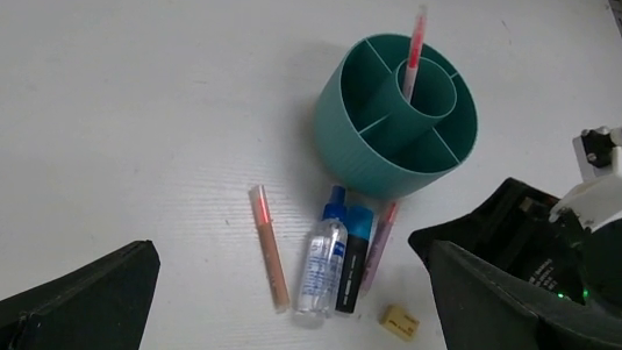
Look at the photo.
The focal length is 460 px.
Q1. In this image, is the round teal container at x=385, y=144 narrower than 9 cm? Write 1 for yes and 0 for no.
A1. 0

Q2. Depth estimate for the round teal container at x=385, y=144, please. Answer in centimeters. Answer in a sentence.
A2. The round teal container at x=385, y=144 lies at roughly 43.5 cm from the camera.

